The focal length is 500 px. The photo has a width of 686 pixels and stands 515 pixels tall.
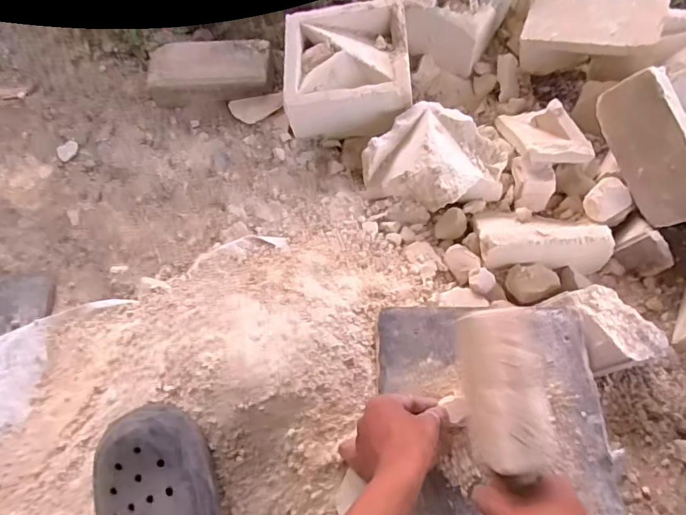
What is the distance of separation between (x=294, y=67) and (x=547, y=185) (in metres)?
0.432

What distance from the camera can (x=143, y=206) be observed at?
80.4 centimetres

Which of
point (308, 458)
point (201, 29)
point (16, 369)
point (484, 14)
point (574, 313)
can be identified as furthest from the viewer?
point (201, 29)

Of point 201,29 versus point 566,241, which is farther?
point 201,29

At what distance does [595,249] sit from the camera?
0.664 m

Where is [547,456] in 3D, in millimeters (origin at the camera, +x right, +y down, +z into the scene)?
(169, 164, 415)

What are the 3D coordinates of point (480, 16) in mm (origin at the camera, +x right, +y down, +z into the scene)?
(225, -394, 824)

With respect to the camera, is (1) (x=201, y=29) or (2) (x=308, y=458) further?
(1) (x=201, y=29)

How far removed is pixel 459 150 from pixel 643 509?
1.648 ft

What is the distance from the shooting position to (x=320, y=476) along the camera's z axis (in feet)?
1.737

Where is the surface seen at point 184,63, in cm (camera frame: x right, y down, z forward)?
(-27.2, -33.3, 86.2)

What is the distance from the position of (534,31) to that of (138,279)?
2.393 feet

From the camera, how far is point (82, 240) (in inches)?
30.78

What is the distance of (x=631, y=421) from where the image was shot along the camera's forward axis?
24.53 inches

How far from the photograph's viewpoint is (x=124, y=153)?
85.6 centimetres

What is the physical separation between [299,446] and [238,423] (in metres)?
0.070

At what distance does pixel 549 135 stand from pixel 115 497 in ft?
2.322

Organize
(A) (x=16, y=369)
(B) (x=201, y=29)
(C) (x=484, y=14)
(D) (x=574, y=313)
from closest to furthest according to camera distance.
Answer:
(D) (x=574, y=313) < (A) (x=16, y=369) < (C) (x=484, y=14) < (B) (x=201, y=29)

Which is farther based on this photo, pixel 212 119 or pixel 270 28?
pixel 270 28

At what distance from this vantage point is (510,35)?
923mm

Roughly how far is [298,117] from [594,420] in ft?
1.893

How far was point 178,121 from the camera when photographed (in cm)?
87.9

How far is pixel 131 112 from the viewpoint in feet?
2.927
